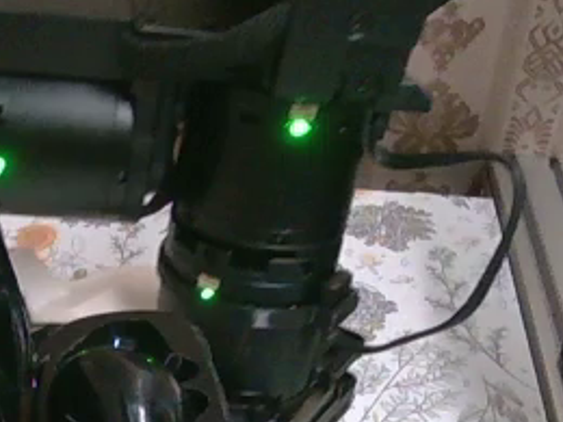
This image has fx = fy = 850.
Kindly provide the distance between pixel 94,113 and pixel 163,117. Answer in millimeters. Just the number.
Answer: 20
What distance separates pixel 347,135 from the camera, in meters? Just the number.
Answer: 0.246
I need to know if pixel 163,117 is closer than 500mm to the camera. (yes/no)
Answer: Yes
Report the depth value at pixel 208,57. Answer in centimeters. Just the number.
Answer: 22.2
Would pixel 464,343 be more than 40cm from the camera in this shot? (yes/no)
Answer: Yes
